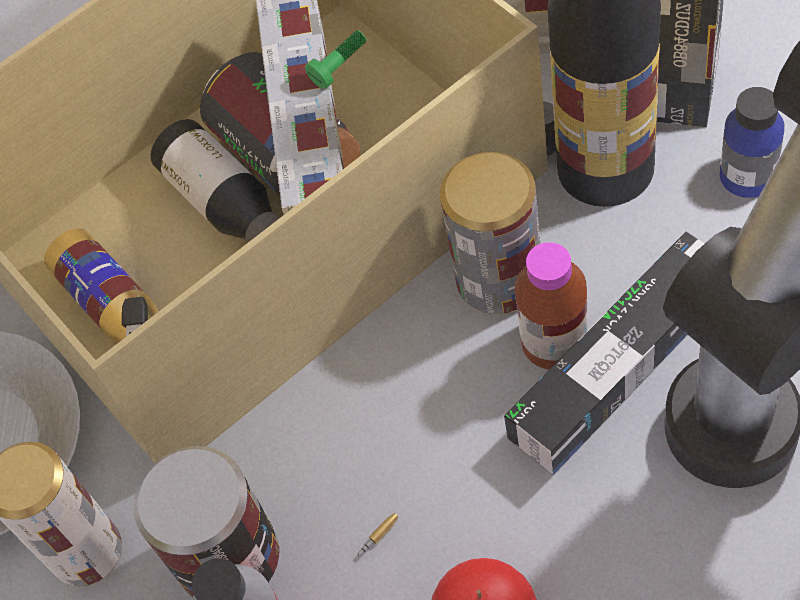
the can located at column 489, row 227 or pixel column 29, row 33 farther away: Pixel column 29, row 33.
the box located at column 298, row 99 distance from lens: 41 inches.
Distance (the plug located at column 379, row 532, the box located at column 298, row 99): 13 inches.
